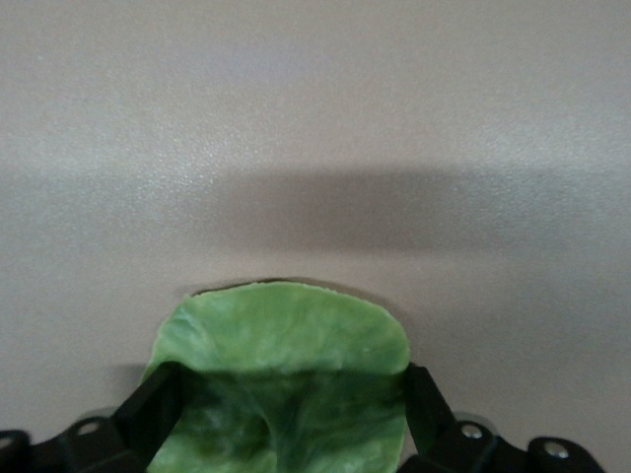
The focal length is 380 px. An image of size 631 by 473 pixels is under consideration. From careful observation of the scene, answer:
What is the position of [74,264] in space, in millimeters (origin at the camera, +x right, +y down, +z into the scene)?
(-90, 9, 140)

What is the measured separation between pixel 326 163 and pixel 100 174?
8.1cm

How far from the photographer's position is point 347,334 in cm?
14.0

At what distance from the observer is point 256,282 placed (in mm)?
143

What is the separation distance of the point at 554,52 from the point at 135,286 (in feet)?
0.57

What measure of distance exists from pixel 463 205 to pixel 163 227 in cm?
11.1

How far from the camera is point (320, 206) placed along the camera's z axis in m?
0.14

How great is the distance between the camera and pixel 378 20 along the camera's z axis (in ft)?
0.43

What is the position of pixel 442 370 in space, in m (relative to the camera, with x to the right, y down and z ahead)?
(0.049, 0.051, 0.150)

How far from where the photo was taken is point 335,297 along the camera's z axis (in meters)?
0.14

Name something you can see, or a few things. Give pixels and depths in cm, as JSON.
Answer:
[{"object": "leaf", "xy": [281, 340], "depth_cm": 14.0}]

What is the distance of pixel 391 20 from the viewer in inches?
5.21

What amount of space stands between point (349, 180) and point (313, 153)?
0.054 feet

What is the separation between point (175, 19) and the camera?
13.0 centimetres

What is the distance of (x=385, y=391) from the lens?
0.14m
